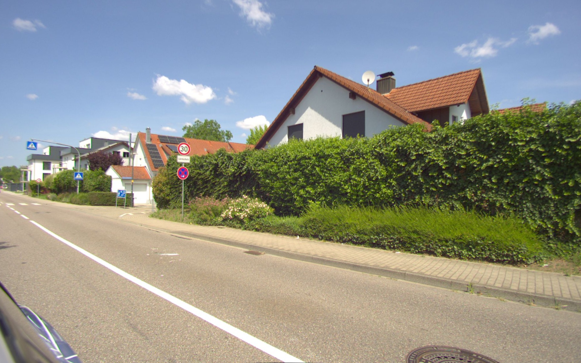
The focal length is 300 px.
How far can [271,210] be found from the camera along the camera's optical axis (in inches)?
424

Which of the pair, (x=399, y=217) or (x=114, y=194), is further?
(x=114, y=194)

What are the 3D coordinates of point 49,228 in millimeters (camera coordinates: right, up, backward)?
(-9117, -1816, -11651)

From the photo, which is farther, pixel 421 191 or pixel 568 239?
pixel 421 191

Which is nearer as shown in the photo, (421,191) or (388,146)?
(421,191)

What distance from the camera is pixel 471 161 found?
7.07m

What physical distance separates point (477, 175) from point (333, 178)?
3799 millimetres

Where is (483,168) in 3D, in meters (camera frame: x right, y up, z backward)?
(4.57, 0.28, -6.99)

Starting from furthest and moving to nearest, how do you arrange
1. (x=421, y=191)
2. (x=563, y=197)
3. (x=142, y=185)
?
(x=142, y=185), (x=421, y=191), (x=563, y=197)

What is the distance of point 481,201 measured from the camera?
7046 mm

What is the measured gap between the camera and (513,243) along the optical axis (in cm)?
572

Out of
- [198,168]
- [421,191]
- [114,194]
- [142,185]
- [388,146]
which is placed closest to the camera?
[421,191]

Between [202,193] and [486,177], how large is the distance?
12214mm

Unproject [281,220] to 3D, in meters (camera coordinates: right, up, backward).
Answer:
(-0.16, -1.33, -10.47)

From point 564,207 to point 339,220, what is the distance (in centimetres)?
475

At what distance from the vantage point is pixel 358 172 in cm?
905

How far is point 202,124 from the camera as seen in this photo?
78961mm

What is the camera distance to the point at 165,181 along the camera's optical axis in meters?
18.2

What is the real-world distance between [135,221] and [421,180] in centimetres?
1303

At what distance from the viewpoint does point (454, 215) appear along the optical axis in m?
7.22

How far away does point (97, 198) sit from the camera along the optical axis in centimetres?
2759

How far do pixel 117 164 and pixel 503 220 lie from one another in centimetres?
4486

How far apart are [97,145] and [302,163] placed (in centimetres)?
8477
